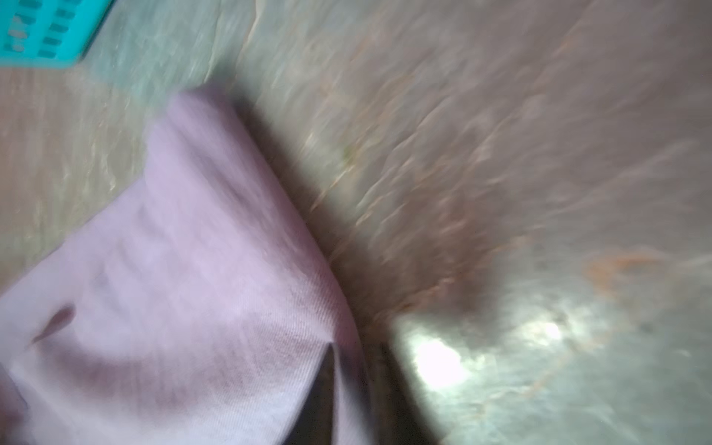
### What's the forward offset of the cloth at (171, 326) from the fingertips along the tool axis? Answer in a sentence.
For the fingertips to be even with the cloth at (171, 326), the arm must advance 1.3 inches.

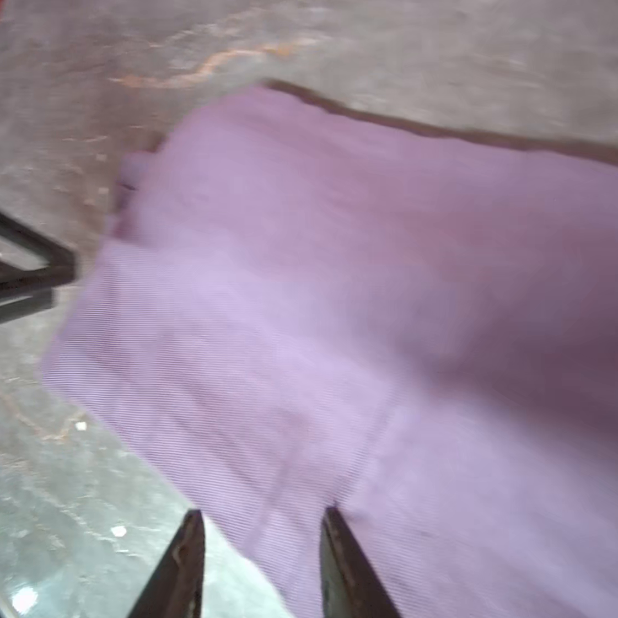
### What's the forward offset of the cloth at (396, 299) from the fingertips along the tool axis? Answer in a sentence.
For the fingertips to be even with the cloth at (396, 299), the arm must advance 4.6 inches.

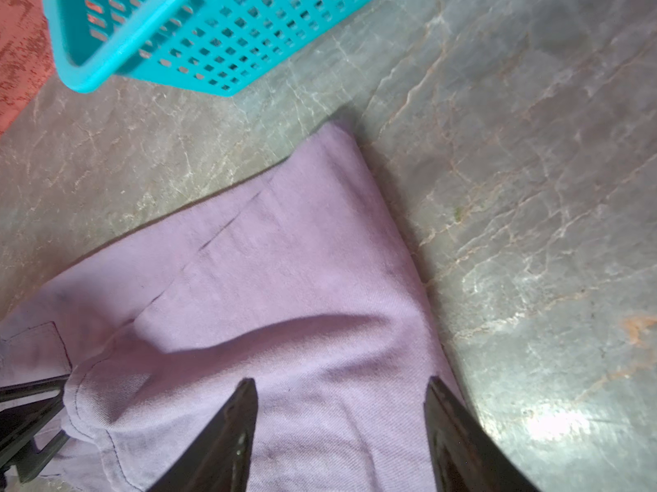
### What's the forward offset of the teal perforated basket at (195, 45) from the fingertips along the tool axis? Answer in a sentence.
For the fingertips to be even with the teal perforated basket at (195, 45), the arm must advance 5.4 inches.

